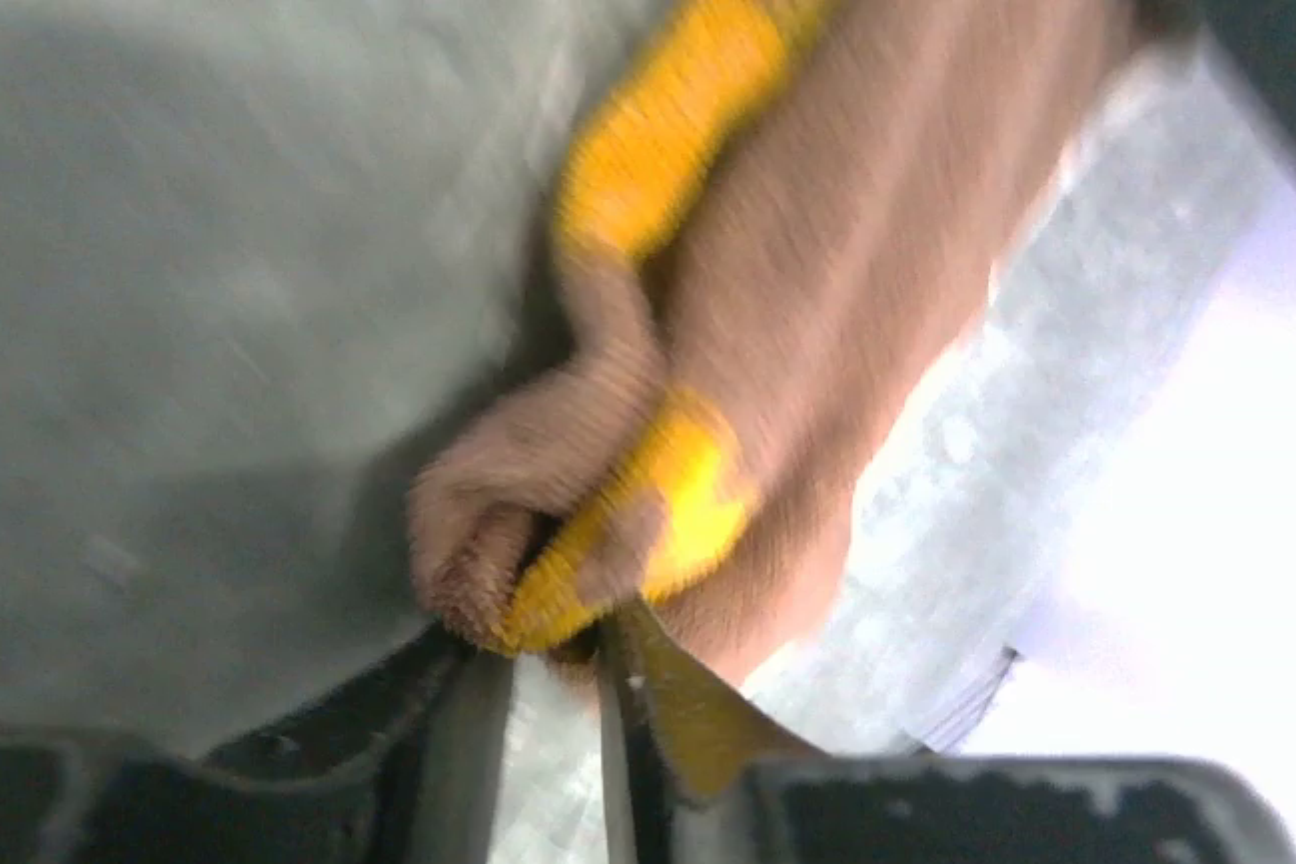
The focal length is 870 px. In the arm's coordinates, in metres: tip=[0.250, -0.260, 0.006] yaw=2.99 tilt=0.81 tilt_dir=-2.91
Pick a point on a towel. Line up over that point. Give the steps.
Towel: at (817, 150)
Going straight down, the gripper lands at: (520, 566)
Offset right in the image ≈ 0.044 m
Offset up in the image ≈ 0.067 m
Image right, in the arm's axes = (cos(yaw), sin(yaw)) = (cos(2.99), sin(2.99)) = (-0.989, 0.151)
Image up, in the arm's axes = (-sin(yaw), cos(yaw)) = (-0.151, -0.989)
Move = offset right × image right + offset up × image up = 0.044 × (-0.989, 0.151) + 0.067 × (-0.151, -0.989) = (-0.054, -0.060) m
Goal = tip + move = (0.250, -0.260) + (-0.054, -0.060) = (0.196, -0.320) m
Distance to move = √((-0.054)² + (-0.060)²) = 0.081 m
Lined up to begin with (within 0.02 m)? 0.081 ≥ 0.02, so no
